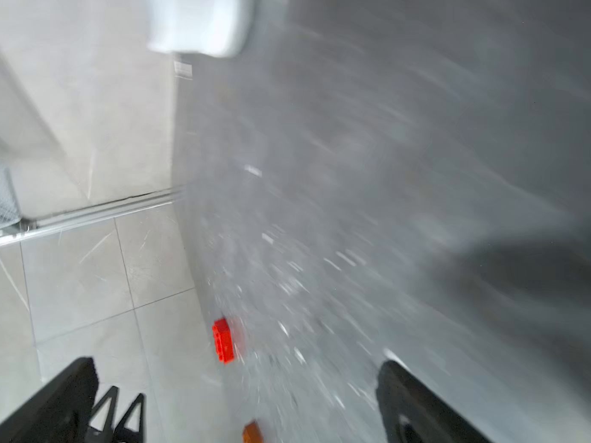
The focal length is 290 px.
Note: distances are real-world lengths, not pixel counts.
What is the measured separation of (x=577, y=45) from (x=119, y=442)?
0.681 m

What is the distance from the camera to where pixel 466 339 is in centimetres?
11.5

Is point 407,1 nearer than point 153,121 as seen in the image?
Yes

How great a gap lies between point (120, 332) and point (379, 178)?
838 millimetres

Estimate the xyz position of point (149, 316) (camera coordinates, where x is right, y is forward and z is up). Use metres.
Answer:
(-0.414, 0.759, -0.251)

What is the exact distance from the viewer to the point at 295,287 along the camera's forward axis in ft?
0.741

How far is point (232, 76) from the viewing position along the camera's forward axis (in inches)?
9.25

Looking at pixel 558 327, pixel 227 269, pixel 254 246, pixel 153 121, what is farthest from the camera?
pixel 153 121

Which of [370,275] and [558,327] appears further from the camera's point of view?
[370,275]

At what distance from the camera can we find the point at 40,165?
0.444 metres

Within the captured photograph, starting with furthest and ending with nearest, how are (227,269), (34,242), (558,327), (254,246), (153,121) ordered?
(34,242) → (153,121) → (227,269) → (254,246) → (558,327)

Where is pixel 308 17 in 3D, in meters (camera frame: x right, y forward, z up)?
(0.005, 0.140, 0.093)

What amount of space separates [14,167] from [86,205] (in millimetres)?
265

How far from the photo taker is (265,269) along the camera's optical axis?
27.2 centimetres

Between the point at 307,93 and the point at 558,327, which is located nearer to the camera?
the point at 558,327

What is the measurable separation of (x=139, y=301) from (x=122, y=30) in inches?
26.34

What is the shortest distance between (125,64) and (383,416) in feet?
1.416

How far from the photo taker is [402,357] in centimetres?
14.4

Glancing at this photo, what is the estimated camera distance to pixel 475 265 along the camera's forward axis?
105 millimetres

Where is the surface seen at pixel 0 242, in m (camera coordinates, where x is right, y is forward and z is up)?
(-0.782, 0.630, -0.055)

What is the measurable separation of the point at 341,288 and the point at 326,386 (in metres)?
0.088

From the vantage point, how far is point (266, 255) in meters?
0.261

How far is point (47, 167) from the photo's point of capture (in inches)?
17.98
